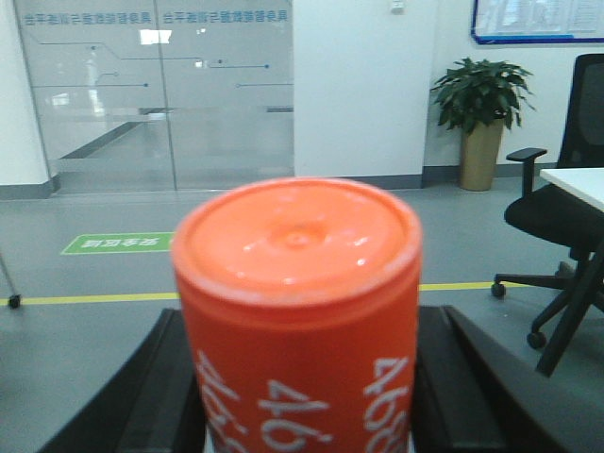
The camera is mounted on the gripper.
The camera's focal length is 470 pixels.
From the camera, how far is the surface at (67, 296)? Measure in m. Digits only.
2.14

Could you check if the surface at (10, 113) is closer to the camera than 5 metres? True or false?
True

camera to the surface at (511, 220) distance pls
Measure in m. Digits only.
1.83

